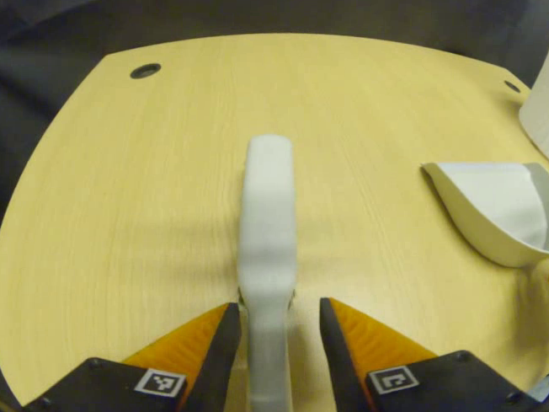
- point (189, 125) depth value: 34 centimeters
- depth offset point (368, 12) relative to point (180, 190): 14 centimeters
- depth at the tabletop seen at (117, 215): 27 centimeters
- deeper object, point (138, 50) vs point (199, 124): Point (138, 50)
